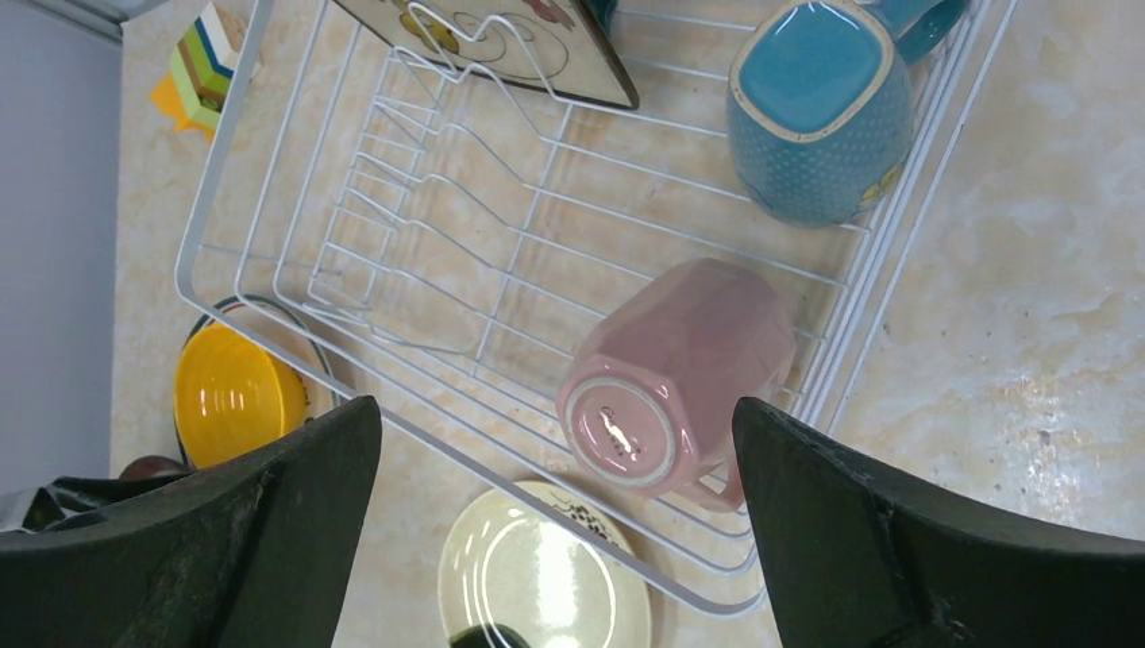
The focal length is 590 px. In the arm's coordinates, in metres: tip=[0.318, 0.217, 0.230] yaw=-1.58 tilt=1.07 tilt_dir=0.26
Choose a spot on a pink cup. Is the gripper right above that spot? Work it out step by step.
Pink cup: at (682, 371)
Where the gripper would land: (648, 408)
Error right in the image ≈ 0.011 m
Error up in the image ≈ 0.014 m
Image right, in the arm's axes = (cos(yaw), sin(yaw)) = (cos(-1.58), sin(-1.58)) = (-0.009, -1.000)
Image up, in the arm's axes = (-sin(yaw), cos(yaw)) = (1.000, -0.009)
Move = error right * image right + error up * image up = 0.011 * (-0.009, -1.000) + 0.014 * (1.000, -0.009) = (0.014, -0.011) m
New position = tip + move = (0.318, 0.217) + (0.014, -0.011) = (0.332, 0.206) m
Length of the move = sqrt(0.014^2 + (-0.011)^2) = 0.018 m
Lined up (within 0.02 m)? 0.018 < 0.02, so yes
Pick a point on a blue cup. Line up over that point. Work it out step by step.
Blue cup: at (810, 108)
Where the gripper would land: (648, 408)
Error right in the image ≈ 0.060 m
Error up in the image ≈ 0.106 m
Image right, in the arm's axes = (cos(yaw), sin(yaw)) = (cos(-1.58), sin(-1.58)) = (-0.009, -1.000)
Image up, in the arm's axes = (-sin(yaw), cos(yaw)) = (1.000, -0.009)
Move = error right * image right + error up * image up = 0.060 * (-0.009, -1.000) + 0.106 * (1.000, -0.009) = (0.105, -0.061) m
New position = tip + move = (0.318, 0.217) + (0.105, -0.061) = (0.423, 0.156) m
Length of the move = sqrt(0.105^2 + (-0.061)^2) = 0.121 m
Lined up already (within 0.02 m)? 0.121 >= 0.02, so no
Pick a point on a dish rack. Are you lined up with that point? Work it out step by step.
Dish rack: at (446, 230)
Where the gripper would land: (648, 408)
Error right in the image ≈ -0.200 m
Error up in the image ≈ 0.132 m
Image right, in the arm's axes = (cos(yaw), sin(yaw)) = (cos(-1.58), sin(-1.58)) = (-0.009, -1.000)
Image up, in the arm's axes = (-sin(yaw), cos(yaw)) = (1.000, -0.009)
Move = error right * image right + error up * image up = -0.200 * (-0.009, -1.000) + 0.132 * (1.000, -0.009) = (0.134, 0.199) m
New position = tip + move = (0.318, 0.217) + (0.134, 0.199) = (0.452, 0.416) m
Length of the move = sqrt(0.134^2 + 0.199^2) = 0.240 m
Lined up (within 0.02 m)? 0.240 >= 0.02, so no
